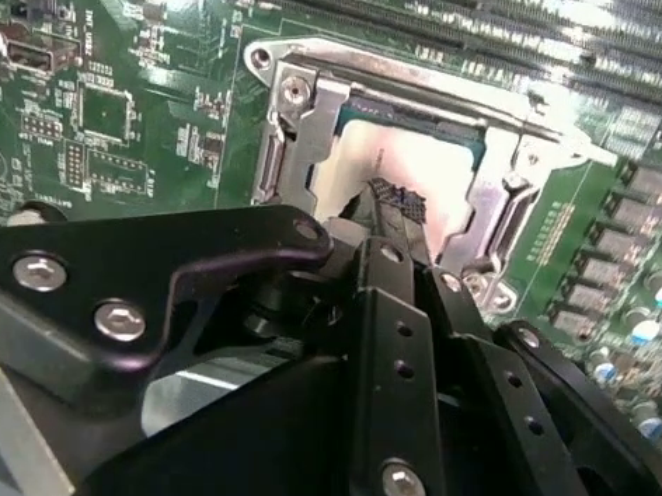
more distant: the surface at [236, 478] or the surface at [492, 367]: surface at [492, 367]
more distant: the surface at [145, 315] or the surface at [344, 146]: surface at [344, 146]
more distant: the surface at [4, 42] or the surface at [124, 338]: surface at [4, 42]
